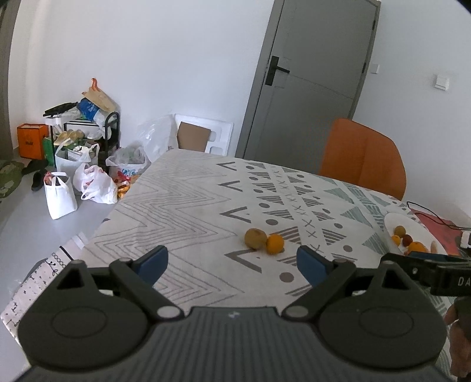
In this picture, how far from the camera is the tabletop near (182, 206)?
The camera is 31.7 cm from the tabletop near (182, 206).
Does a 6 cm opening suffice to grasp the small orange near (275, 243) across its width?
yes
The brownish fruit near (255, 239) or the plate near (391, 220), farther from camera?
The plate, by depth.
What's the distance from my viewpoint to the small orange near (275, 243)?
Maybe 27.0 cm.
